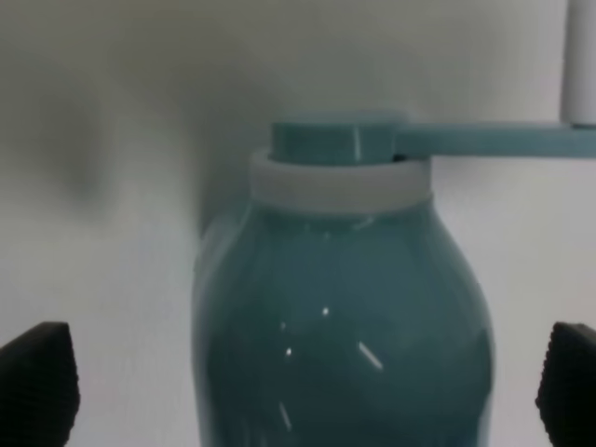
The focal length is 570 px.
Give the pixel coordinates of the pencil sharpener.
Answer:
(342, 307)

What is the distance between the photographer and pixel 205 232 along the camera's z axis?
0.550ft

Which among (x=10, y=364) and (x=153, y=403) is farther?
(x=153, y=403)

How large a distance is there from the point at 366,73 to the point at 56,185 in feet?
0.304

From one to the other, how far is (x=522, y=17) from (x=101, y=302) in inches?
5.78

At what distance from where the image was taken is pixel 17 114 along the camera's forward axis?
15.5 centimetres

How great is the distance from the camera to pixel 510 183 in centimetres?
17.4

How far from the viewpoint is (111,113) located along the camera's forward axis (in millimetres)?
157

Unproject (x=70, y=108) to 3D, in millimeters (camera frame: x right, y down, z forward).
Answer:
(-63, -32, 156)

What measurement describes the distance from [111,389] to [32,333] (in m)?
0.076

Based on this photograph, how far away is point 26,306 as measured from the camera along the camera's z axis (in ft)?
0.554

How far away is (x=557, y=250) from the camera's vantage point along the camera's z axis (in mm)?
181

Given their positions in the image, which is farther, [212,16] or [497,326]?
[497,326]

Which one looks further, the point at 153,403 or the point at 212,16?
the point at 153,403

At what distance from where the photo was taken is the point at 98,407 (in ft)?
0.588

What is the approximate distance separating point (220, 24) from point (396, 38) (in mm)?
49

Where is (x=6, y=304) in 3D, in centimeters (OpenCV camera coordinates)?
(-8.6, 2.4, 16.8)

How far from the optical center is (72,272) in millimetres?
167
